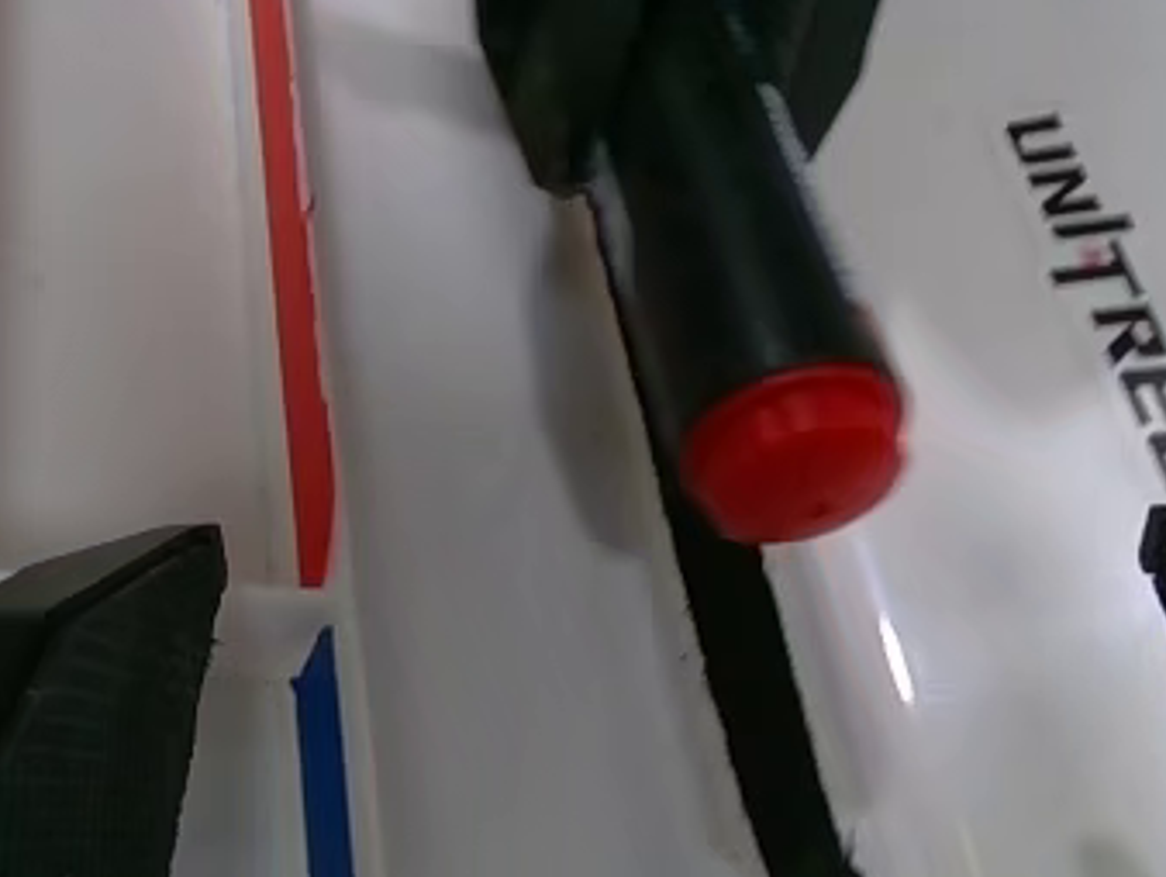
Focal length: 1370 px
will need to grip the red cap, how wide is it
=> 1.6 cm
